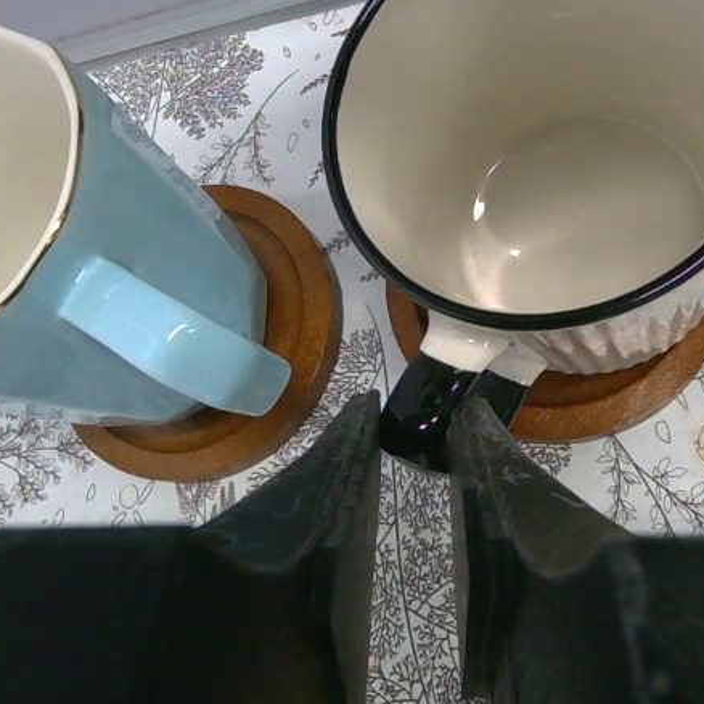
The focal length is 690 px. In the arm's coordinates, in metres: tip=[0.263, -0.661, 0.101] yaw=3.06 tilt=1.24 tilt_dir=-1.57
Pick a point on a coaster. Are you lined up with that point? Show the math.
Coaster: pixel (211, 446)
Where the gripper would land if lowered straight down: (423, 412)
Error right in the image ~ -0.090 m
Error up in the image ~ 0.009 m, after correcting for the viewing angle (in raw pixels, the point is below the landing spot)
Image right, in the arm's axes = (cos(yaw), sin(yaw)) = (cos(3.06), sin(3.06)) = (-0.997, 0.082)
Image up, in the arm's axes = (-sin(yaw), cos(yaw)) = (-0.082, -0.997)
Move = error right * image right + error up * image up = -0.090 * (-0.997, 0.082) + 0.009 * (-0.082, -0.997) = (0.089, -0.016) m
New position = tip + move = (0.263, -0.661) + (0.089, -0.016) = (0.352, -0.677) m
Length of the move = sqrt(0.089**2 + (-0.016)**2) = 0.090 m
Lined up (within 0.02 m)? 0.090 >= 0.02, so no
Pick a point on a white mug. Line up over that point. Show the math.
White mug: pixel (564, 92)
Where the gripper would land if lowered straight down: (423, 412)
Error right in the image ~ 0.035 m
Error up in the image ~ 0.091 m
Image right, in the arm's axes = (cos(yaw), sin(yaw)) = (cos(3.06), sin(3.06)) = (-0.997, 0.082)
Image up, in the arm's axes = (-sin(yaw), cos(yaw)) = (-0.082, -0.997)
Move = error right * image right + error up * image up = 0.035 * (-0.997, 0.082) + 0.091 * (-0.082, -0.997) = (-0.042, -0.088) m
New position = tip + move = (0.263, -0.661) + (-0.042, -0.088) = (0.221, -0.749) m
Length of the move = sqrt((-0.042)**2 + (-0.088)**2) = 0.098 m
Lined up to begin with (within 0.02 m)? 0.098 >= 0.02, so no
